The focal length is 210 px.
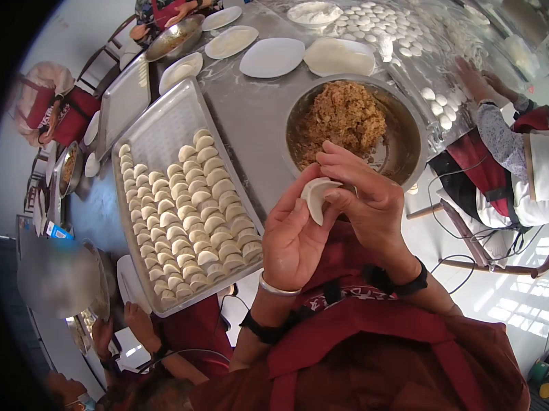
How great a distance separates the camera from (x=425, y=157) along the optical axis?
316 mm

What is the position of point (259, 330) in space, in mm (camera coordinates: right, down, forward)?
(-29, 182, 273)

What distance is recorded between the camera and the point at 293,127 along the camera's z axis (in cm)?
40.5

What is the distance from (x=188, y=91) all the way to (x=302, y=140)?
0.41 metres

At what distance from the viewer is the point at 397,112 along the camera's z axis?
366mm

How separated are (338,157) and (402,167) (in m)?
0.23

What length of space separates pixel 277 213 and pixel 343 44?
1.794ft

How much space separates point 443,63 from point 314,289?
79.4cm

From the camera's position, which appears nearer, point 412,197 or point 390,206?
point 390,206

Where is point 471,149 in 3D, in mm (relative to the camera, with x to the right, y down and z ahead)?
(574, -173, 408)

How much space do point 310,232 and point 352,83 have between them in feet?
0.93

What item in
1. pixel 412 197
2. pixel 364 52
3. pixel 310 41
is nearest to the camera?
pixel 364 52

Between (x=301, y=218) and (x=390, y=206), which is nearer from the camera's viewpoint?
(x=390, y=206)

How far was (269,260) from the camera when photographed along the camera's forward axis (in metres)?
0.23

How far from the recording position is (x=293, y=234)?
230 millimetres

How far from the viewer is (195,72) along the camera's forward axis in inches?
21.71

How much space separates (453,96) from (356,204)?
1.813 feet

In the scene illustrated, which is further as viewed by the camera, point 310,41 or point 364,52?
point 310,41

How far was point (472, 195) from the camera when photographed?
1.346 feet

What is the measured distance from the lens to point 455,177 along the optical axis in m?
0.45

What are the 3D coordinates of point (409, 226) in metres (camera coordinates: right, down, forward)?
(0.689, 0.112, 0.932)

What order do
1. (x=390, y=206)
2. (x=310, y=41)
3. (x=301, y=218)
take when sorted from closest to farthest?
(x=390, y=206) < (x=301, y=218) < (x=310, y=41)

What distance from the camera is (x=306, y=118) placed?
1.406ft
